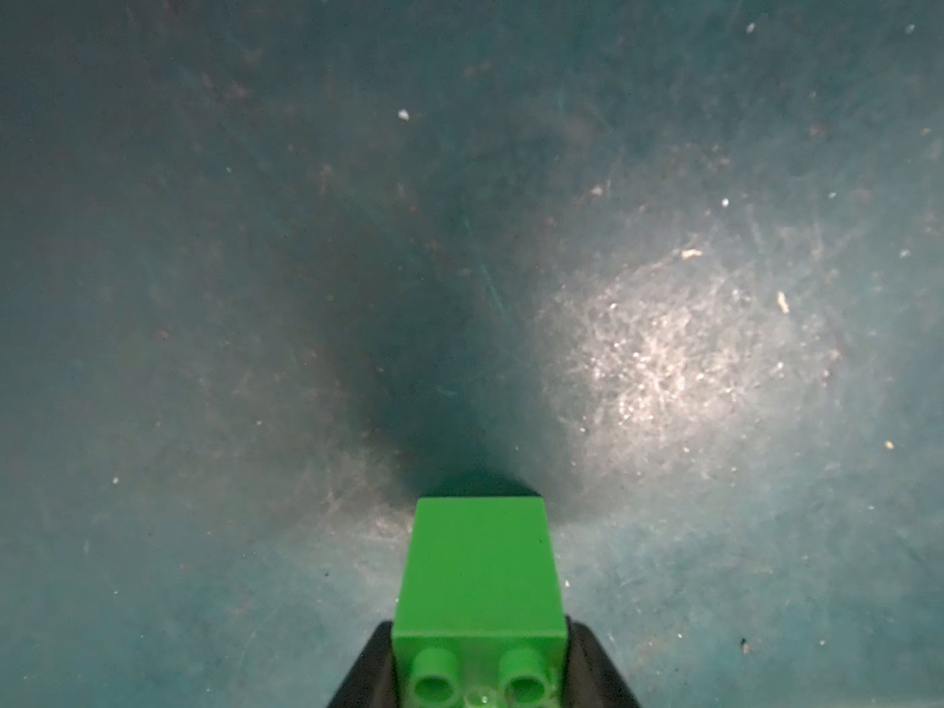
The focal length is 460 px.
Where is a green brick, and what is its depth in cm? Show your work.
Location: (480, 628)
Edge pixels: (392, 632), (566, 632)
Size in the image = 566 − 392 = 174 px
Physical size ≈ 3.1 cm
Depth = focal length × physical size ÷ size in the image = 460 × 3.1 ÷ 174 = 8.2 cm
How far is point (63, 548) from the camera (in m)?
0.119
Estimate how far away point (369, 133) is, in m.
0.082
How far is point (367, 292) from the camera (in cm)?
9.3
